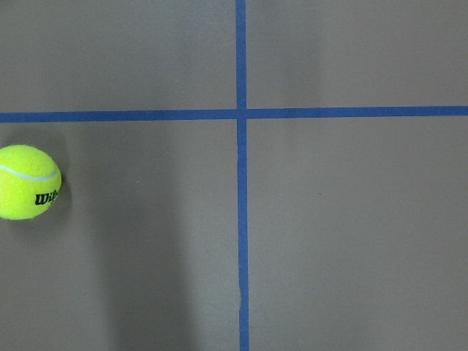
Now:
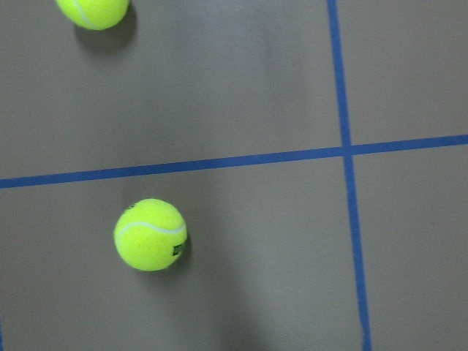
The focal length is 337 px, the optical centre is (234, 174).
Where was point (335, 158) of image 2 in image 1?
[229, 120]
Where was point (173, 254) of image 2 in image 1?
[36, 202]
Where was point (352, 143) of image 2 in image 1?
[247, 107]
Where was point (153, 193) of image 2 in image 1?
[34, 141]
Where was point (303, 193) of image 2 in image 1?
[193, 155]
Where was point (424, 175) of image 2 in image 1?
[315, 147]
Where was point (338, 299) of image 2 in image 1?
[219, 265]
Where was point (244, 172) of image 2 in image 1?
[133, 128]
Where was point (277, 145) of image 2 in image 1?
[169, 103]
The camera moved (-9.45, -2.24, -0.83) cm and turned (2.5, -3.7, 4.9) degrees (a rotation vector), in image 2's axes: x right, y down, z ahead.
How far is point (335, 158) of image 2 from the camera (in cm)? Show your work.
Same point in image 1: (229, 120)
Lens distortion: small
Corrected for the turn = (229, 120) rotated by (-2.5, 3.7, -4.9) degrees = (247, 135)
Disparity in x = 247 - 335 = -88 px
Pixels from centre = 247 - 234 = 13 px
Depth = (focal length × move right - pixels from centre × move ahead) / disparity = (337 × (-9.45) - 13 × (-0.83)) / (-88) = (-3184.65 - (-10.79)) / (-88) = -3173.86 / (-88) = 36.1 cm
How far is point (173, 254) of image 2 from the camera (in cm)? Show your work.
Same point in image 1: (36, 202)
Lens distortion: small
Corrected for the turn = (36, 202) rotated by (-2.5, 3.7, -4.9) degrees = (67, 231)
Disparity in x = 67 - 173 = -106 px
Pixels from centre = 67 - 234 = -167 px
Depth = (focal length × move right - pixels from centre × move ahead) / disparity = (337 × (-9.45) - (-167) × (-0.83)) / (-106) = (-3184.65 - 138.61) / (-106) = -3323.26 / (-106) = 31.4 cm
